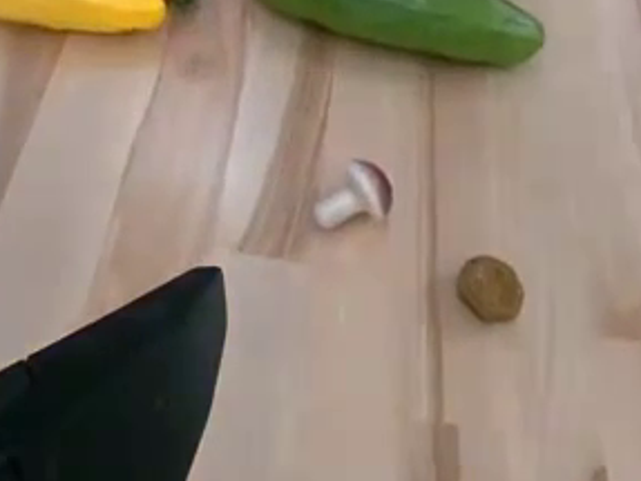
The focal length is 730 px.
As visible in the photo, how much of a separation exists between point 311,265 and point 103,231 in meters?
0.088

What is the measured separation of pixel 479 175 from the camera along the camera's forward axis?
36.3 centimetres

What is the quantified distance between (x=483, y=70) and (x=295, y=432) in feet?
0.736

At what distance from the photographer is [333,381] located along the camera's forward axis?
30.3 cm

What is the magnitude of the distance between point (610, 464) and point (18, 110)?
0.991 feet

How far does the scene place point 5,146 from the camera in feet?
1.091

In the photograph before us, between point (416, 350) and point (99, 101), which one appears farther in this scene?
point (99, 101)

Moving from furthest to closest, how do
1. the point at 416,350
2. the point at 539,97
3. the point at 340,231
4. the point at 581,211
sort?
the point at 539,97 > the point at 581,211 > the point at 340,231 > the point at 416,350

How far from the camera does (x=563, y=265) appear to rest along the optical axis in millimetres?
345

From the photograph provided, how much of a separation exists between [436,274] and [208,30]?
0.174 meters

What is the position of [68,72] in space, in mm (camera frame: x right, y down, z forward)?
(-118, -80, 356)

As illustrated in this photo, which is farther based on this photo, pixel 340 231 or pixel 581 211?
pixel 581 211

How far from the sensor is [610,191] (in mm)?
371

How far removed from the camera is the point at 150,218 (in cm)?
32.6

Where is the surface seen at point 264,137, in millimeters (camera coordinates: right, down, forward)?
(-26, -50, 355)

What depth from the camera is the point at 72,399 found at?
0.072 m

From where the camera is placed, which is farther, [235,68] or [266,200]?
[235,68]

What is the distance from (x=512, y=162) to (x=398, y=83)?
0.242 ft

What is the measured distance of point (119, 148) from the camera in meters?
0.340

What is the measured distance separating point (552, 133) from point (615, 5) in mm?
130

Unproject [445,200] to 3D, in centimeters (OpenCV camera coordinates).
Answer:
(6.2, -2.0, 35.3)

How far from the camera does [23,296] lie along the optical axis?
302 millimetres

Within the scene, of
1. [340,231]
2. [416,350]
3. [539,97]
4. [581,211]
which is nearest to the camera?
[416,350]
